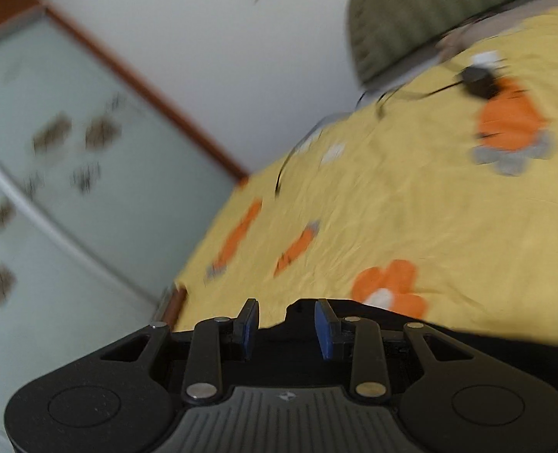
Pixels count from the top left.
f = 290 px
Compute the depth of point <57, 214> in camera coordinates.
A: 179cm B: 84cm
B: 84cm
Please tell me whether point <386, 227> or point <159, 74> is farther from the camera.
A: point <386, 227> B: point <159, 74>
B: point <159, 74>
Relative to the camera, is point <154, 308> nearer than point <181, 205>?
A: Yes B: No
A: Yes
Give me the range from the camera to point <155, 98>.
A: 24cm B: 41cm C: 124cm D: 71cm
C: 124cm
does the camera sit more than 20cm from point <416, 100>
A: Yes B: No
A: Yes
